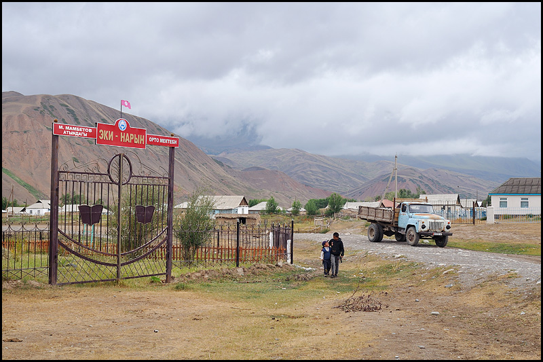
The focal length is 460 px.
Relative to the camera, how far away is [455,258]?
1869 centimetres

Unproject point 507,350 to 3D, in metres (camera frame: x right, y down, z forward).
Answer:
(3.63, 2.60, 7.01)

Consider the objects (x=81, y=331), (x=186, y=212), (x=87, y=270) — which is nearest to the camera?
(x=81, y=331)

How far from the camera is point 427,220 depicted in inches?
1010

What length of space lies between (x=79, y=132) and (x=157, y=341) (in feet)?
23.6

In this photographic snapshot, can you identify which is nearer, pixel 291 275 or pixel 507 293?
pixel 507 293

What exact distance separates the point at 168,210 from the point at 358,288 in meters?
6.32

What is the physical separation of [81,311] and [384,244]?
69.1 ft

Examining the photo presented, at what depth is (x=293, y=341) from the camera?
7.55 metres

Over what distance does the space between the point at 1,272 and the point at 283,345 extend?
7.41 metres

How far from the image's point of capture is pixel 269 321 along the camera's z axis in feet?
30.2

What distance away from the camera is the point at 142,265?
1680 cm

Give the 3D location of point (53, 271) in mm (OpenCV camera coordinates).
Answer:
(-5730, 2370, 11953)

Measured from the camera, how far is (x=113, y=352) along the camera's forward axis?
6672 millimetres

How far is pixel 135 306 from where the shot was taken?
34.0 feet

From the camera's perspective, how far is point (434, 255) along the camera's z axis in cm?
2045

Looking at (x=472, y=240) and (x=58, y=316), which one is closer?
(x=58, y=316)

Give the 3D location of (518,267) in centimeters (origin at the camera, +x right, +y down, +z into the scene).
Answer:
(748, 263, 1377)

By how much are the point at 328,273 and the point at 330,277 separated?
443 millimetres

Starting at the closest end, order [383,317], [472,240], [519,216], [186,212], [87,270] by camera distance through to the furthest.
1. [383,317]
2. [87,270]
3. [186,212]
4. [472,240]
5. [519,216]

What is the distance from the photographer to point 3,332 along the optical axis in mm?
7531

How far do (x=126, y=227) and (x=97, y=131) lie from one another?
17.8ft
